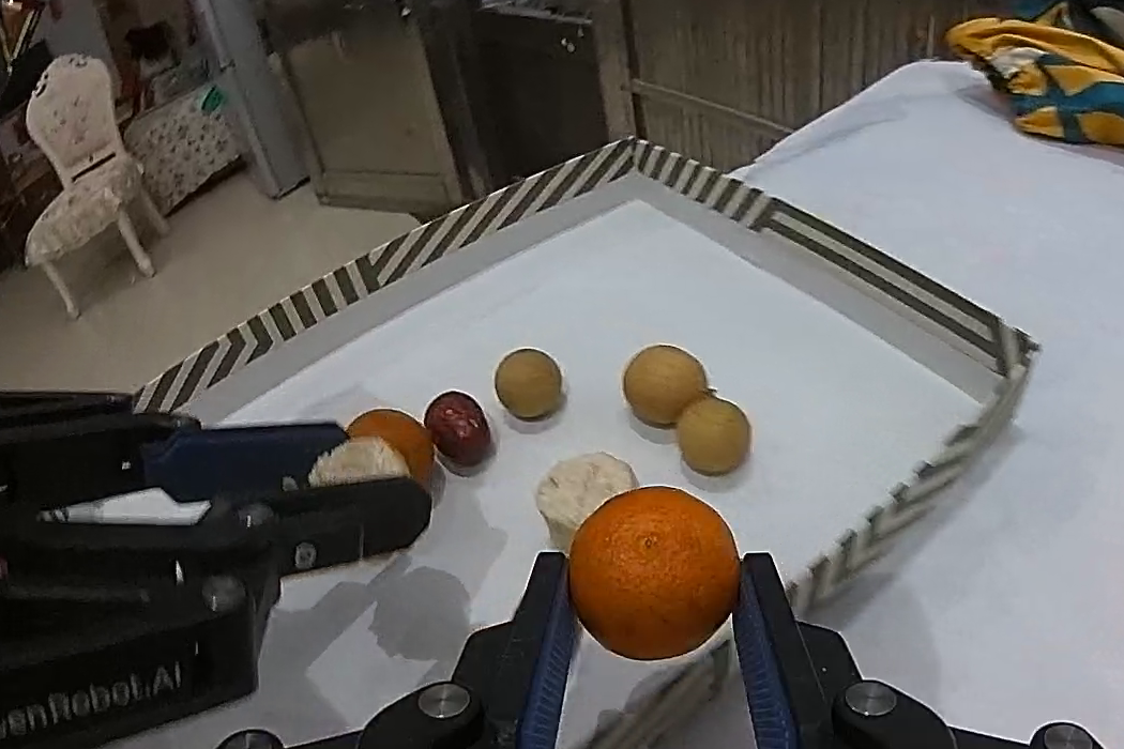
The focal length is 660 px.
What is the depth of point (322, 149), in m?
2.064
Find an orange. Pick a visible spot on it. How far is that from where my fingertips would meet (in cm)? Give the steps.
Where the fingertips would meet: at (646, 588), depth ≈ 12.9 cm
Orange: at (653, 570), depth ≈ 10.8 cm
Forward = object depth - fingertip depth = 10.8 - 12.9 = -2.1 cm
Right of the fingertips ≈ 0.1 cm
Down from the fingertips ≈ -0.9 cm
Distance = √(forward² + right² + down²) = √((-2.1)² + 0.1² + (-0.9)²) = 2.3 cm
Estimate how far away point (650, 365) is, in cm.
21.7
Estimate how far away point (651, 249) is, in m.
0.301
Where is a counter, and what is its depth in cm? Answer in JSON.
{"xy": [1117, 504], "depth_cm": 18.1}
